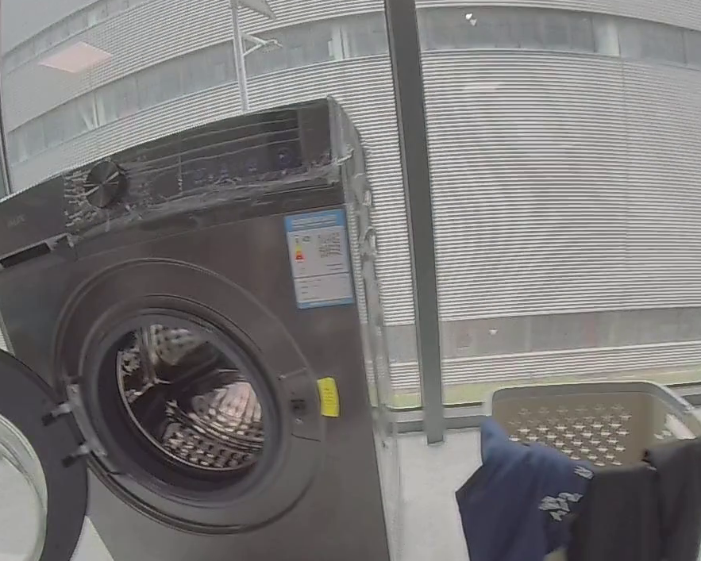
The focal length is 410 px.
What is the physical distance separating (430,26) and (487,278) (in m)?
0.764

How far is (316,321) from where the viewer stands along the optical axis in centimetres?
50.5

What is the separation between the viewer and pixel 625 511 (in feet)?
1.535

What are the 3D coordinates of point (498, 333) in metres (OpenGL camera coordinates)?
(0.475, -0.159, -1.276)

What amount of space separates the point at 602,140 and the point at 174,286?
48.77 inches

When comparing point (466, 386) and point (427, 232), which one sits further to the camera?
point (466, 386)

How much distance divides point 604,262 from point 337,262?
3.563 feet

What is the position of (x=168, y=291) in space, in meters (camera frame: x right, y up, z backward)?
(-0.240, -0.007, -0.535)

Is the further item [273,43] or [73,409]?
[273,43]

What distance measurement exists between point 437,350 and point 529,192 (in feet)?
1.818

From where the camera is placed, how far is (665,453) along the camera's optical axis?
0.470 m

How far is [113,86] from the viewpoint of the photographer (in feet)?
4.158

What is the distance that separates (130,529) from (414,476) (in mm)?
740

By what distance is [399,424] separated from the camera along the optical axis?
1.286 m

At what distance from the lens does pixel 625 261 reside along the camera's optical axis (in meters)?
1.190

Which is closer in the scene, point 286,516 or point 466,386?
point 286,516

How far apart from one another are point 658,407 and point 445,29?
1.125 metres

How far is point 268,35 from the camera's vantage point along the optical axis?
119.1cm

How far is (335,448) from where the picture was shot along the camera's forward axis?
53.5cm

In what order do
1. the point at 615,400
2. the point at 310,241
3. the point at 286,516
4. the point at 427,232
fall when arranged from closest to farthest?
1. the point at 310,241
2. the point at 286,516
3. the point at 615,400
4. the point at 427,232

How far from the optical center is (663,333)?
1.214 m

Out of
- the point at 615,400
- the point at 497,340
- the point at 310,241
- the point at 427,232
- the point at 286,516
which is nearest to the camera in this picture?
the point at 310,241

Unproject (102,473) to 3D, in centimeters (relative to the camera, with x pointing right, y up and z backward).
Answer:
(-45.0, -31.1, -61.5)
